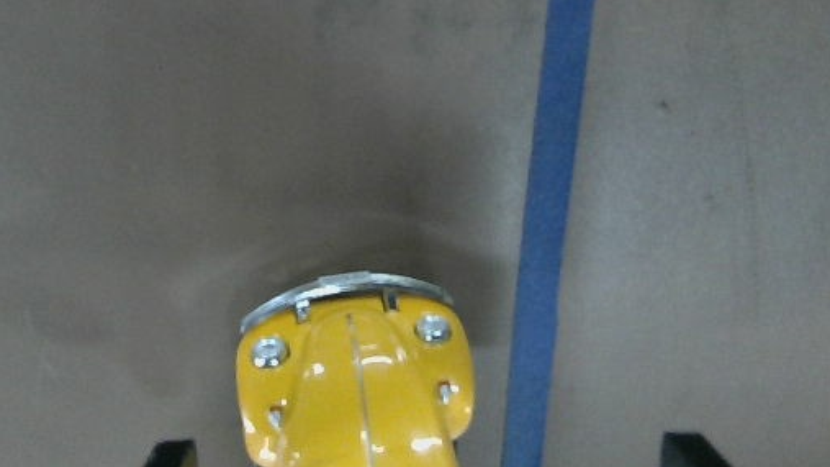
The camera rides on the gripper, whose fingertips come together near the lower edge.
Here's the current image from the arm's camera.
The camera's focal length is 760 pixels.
the car @ [354, 362] side relative to gripper (left/right)	Left
Up or down in image to aim the gripper at the car @ [354, 362]	Up
